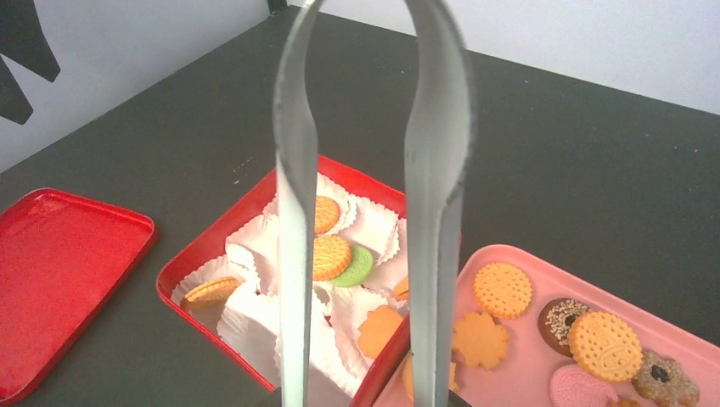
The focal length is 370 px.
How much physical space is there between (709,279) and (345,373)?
1.031 feet

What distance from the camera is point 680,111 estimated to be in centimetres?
44.8

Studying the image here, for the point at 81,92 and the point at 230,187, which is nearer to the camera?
the point at 230,187

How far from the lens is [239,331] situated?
283mm

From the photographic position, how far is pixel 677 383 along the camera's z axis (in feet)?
0.828

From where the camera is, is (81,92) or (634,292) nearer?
(634,292)

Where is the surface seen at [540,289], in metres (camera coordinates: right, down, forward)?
(0.156, 0.072, 0.308)

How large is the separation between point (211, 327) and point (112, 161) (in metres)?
0.304

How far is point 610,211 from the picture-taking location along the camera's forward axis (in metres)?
0.359

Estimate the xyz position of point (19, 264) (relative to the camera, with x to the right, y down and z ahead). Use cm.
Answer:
(-34.1, 6.0, 36.9)

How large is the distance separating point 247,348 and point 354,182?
17.0cm

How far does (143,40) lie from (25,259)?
1.246ft

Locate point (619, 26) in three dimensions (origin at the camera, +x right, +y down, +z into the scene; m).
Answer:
(0.335, -0.227, 0.462)

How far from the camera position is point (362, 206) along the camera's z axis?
0.360m

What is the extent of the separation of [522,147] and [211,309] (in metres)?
0.370

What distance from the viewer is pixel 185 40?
0.637m

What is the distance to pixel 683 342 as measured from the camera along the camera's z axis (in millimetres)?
271

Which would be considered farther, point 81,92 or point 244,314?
point 81,92

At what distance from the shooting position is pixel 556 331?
0.272 m

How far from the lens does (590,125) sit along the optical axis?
0.443 metres

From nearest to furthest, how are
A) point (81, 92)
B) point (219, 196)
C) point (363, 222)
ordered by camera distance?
1. point (363, 222)
2. point (219, 196)
3. point (81, 92)

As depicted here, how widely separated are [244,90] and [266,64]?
7.5 centimetres

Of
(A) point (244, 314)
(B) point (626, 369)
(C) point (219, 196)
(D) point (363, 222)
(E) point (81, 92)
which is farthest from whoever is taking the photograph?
(E) point (81, 92)
